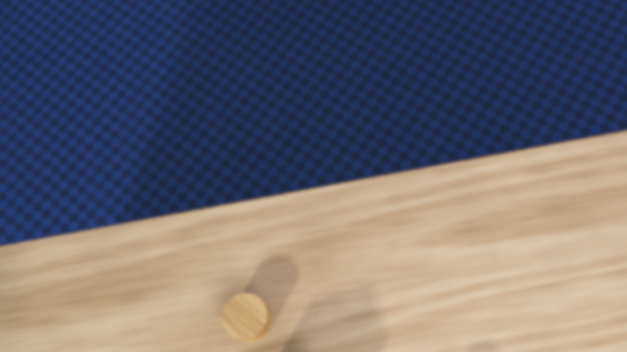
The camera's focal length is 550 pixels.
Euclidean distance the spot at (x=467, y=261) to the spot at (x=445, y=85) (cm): 107
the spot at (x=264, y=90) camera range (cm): 154
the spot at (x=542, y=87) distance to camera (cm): 145
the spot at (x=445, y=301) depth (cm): 48
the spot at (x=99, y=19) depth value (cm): 169
